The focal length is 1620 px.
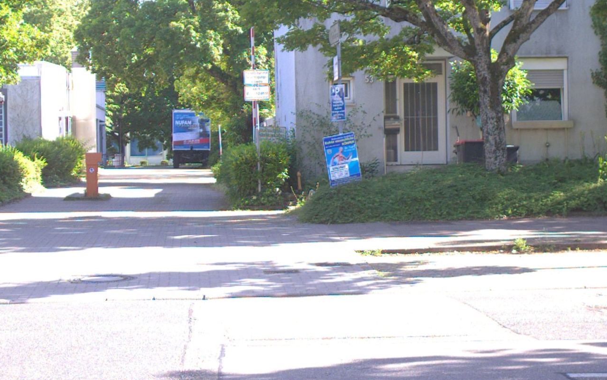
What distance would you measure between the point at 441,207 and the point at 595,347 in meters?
14.9

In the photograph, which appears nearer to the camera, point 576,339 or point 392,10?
point 576,339

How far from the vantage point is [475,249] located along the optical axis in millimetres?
21539

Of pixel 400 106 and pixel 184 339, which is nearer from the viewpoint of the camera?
pixel 184 339

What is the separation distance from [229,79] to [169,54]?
400 cm

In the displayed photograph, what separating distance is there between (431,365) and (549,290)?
6.39 meters

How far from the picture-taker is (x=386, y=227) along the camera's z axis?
24.7 m

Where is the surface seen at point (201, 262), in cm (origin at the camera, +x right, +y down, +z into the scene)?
(-126, 89, 1989)

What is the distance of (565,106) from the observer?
37948mm

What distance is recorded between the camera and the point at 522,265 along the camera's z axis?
19781 millimetres

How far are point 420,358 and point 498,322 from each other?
105 inches

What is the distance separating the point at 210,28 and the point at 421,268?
42071 mm

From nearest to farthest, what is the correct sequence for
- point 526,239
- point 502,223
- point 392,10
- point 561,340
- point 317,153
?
point 561,340
point 526,239
point 502,223
point 392,10
point 317,153

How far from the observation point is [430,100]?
125ft

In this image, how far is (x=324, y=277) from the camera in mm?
18282

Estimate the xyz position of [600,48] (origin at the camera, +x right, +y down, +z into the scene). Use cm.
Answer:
(687, -326, 3768)

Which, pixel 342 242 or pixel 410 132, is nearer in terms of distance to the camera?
pixel 342 242

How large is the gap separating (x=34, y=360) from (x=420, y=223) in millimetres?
14813

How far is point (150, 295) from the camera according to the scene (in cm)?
1698

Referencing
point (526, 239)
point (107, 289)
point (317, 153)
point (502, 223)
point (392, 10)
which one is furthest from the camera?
point (317, 153)

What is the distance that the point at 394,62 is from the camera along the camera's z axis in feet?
108

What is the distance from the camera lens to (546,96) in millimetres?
41821

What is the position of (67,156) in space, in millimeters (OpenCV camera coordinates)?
(-8516, -1179, 58256)
